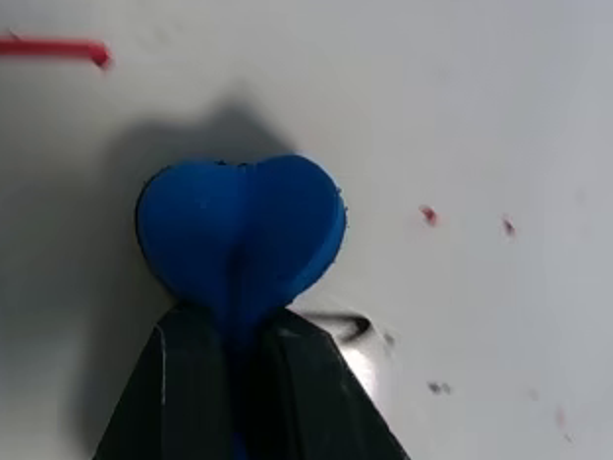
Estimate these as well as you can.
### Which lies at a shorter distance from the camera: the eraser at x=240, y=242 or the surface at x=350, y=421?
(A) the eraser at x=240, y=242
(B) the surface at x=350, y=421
(B) the surface at x=350, y=421

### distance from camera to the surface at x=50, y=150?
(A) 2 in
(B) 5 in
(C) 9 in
(B) 5 in

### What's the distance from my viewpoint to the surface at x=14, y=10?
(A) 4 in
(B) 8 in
(A) 4 in

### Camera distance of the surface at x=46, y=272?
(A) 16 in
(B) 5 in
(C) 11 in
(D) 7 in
(B) 5 in

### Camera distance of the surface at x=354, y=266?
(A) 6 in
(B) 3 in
(A) 6 in

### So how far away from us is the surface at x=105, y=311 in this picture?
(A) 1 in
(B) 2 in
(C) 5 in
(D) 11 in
(C) 5 in

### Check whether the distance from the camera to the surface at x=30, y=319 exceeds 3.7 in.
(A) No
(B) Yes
(B) Yes

